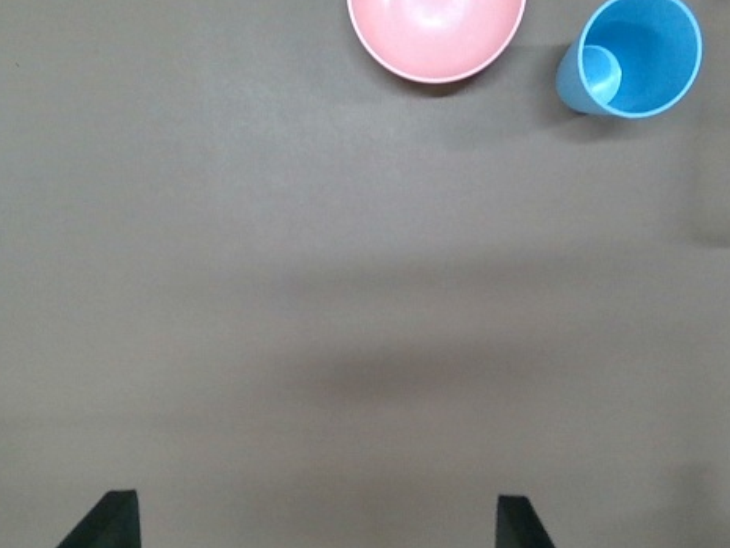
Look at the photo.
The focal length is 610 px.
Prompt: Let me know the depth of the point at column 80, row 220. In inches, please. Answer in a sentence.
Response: From the lens, the point at column 80, row 220 is about 21.6 in away.

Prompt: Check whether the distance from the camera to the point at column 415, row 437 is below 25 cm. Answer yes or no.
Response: No

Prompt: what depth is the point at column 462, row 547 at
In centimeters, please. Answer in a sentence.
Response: Seen from the camera, the point at column 462, row 547 lies at a depth of 58.8 cm.

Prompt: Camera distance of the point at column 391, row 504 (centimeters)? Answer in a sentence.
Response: Along the camera's viewing axis, the point at column 391, row 504 is 58.3 cm out.

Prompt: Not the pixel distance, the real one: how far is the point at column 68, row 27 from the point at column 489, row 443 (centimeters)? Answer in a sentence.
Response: distance from the point at column 68, row 27 to the point at column 489, row 443 is roughly 52.9 cm

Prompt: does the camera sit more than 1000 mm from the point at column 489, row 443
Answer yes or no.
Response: No

